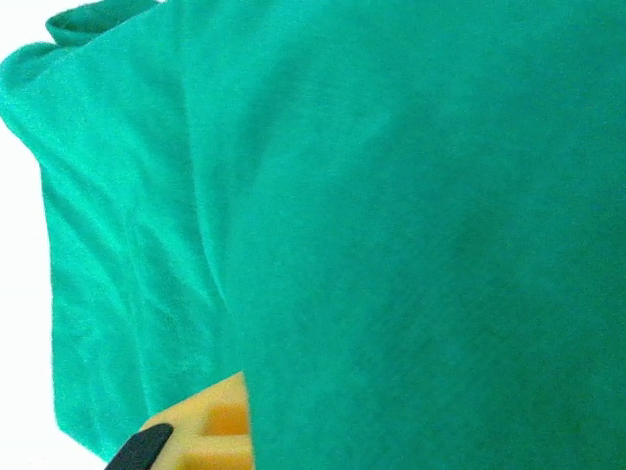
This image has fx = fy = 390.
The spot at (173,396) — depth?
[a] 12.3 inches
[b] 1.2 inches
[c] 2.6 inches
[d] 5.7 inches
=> d
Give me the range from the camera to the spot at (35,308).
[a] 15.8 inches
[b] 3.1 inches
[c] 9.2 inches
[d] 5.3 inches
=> c
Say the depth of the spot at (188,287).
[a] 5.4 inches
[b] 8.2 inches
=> a
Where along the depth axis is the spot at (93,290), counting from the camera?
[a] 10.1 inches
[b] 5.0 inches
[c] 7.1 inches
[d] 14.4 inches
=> c
